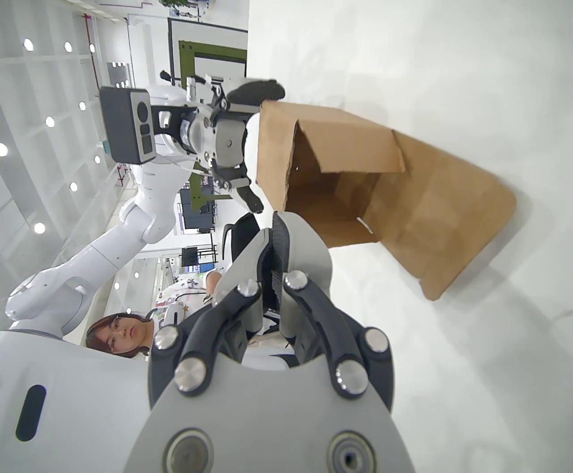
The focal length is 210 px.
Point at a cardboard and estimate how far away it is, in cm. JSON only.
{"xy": [331, 166], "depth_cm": 13.1}
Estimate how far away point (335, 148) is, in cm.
13.6
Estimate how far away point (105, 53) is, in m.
4.057
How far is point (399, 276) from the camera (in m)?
0.165
